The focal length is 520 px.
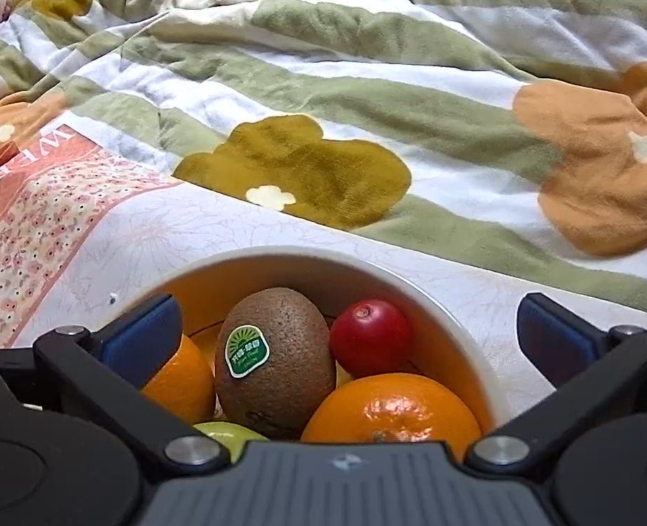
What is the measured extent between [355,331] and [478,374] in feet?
0.16

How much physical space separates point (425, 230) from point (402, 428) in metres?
0.32

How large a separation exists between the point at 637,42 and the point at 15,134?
94.7 centimetres

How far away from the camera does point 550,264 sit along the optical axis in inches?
16.31

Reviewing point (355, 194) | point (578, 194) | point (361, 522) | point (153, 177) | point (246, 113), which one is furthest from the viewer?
point (246, 113)

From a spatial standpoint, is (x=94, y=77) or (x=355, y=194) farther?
(x=94, y=77)

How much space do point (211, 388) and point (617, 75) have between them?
528 mm

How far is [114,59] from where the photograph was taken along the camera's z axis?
2.794ft

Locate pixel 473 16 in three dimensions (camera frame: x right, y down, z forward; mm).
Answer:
(191, -306, 591)

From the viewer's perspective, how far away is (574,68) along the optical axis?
51.1 centimetres

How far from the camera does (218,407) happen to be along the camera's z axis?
20.5 centimetres

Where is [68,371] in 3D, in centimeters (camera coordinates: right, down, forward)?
(-4.2, 1.9, 7.9)

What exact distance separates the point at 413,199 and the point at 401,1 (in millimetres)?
342

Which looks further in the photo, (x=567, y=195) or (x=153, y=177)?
(x=567, y=195)

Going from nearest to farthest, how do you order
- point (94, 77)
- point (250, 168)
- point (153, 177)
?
point (153, 177)
point (250, 168)
point (94, 77)

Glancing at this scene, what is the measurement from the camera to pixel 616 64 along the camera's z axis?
0.49 m

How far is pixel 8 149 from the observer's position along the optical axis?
0.41 meters

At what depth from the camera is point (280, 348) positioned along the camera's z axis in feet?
0.63

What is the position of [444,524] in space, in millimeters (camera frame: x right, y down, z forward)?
(12, 28, 50)

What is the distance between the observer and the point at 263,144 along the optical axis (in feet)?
1.98

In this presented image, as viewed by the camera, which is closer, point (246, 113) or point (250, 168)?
point (250, 168)

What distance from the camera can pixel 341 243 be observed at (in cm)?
29.3

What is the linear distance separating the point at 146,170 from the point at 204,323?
0.680 feet
